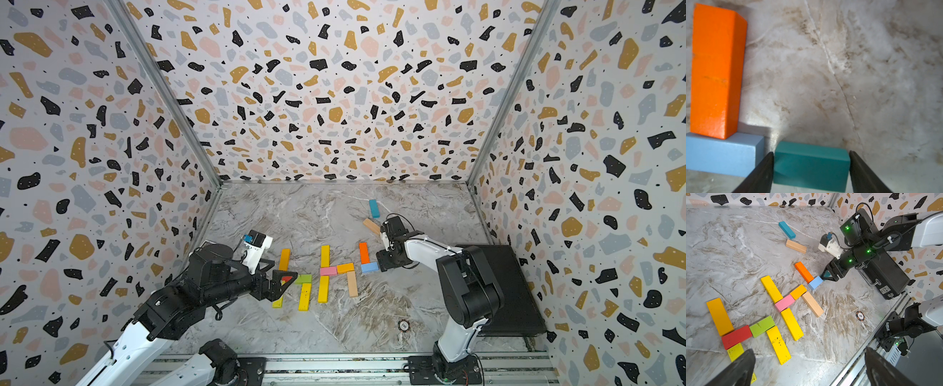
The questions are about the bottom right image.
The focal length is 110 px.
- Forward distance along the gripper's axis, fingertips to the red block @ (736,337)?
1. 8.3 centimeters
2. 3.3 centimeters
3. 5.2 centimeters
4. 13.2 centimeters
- 4
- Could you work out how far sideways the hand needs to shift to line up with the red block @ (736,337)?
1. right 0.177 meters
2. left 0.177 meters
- 2
